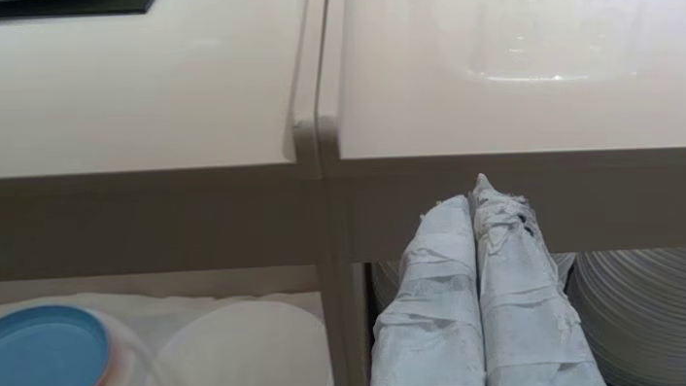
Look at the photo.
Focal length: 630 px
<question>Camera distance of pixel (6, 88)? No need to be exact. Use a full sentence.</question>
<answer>Pixel (6, 88) appears at a camera distance of 0.53 m.</answer>
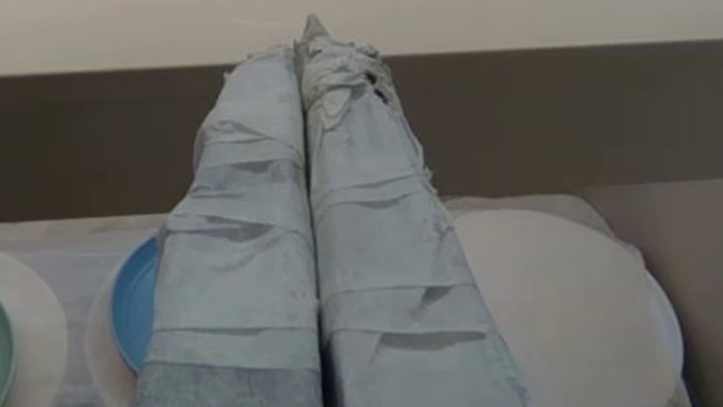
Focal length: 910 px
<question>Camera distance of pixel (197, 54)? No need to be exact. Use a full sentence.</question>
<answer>Pixel (197, 54) appears at a camera distance of 0.37 m.</answer>
